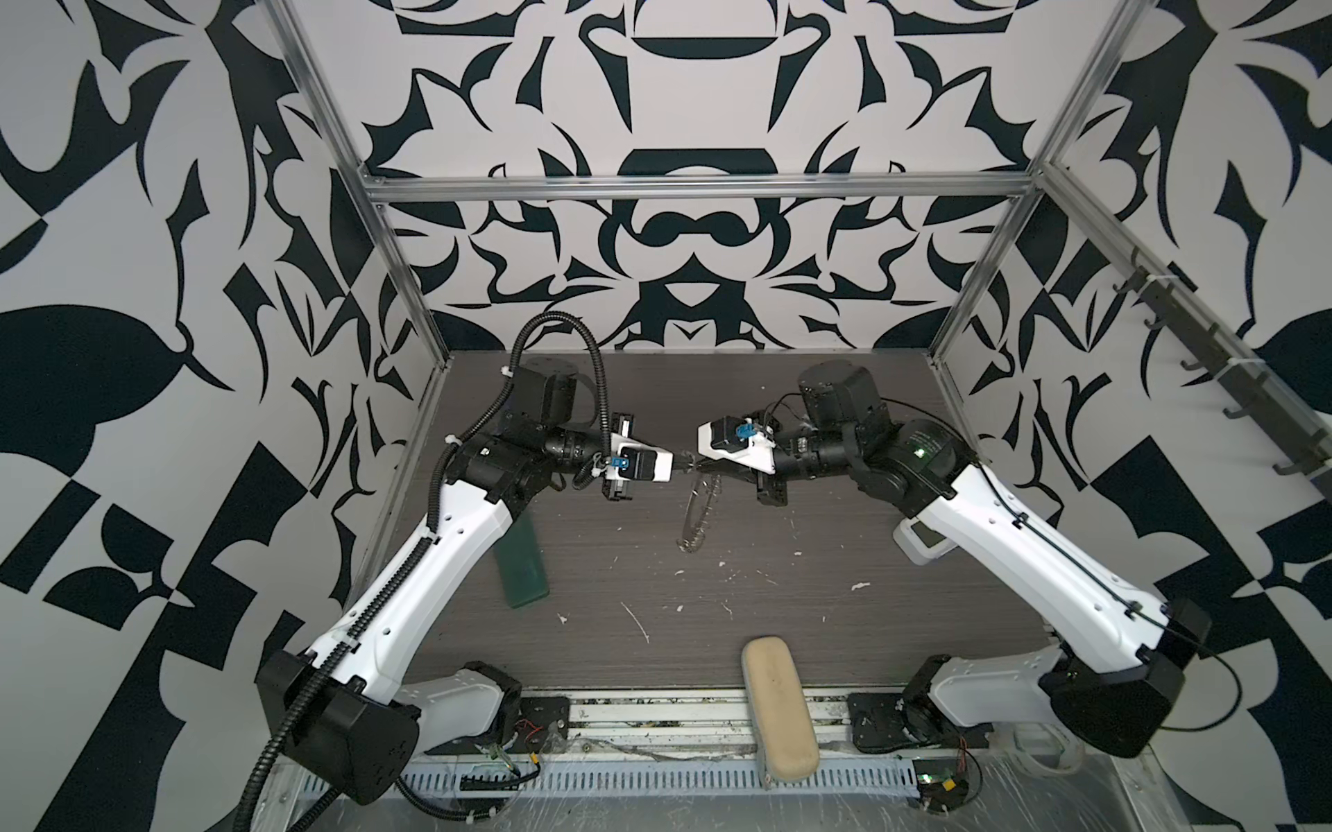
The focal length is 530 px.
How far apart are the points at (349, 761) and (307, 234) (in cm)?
77.1
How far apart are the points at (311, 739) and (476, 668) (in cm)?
26.4
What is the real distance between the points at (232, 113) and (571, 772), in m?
0.983
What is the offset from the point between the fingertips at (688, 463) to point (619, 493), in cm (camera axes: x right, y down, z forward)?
-8.0, 2.7, -5.5
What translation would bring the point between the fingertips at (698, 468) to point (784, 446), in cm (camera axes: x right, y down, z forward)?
8.9, -3.4, -8.2
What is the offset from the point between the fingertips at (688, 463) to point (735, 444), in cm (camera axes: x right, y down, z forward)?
4.1, -3.3, -12.4
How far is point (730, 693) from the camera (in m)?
0.791
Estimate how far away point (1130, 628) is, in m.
0.402
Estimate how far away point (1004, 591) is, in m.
0.463
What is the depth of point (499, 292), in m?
1.145
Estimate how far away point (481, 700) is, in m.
0.615
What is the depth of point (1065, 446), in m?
0.889
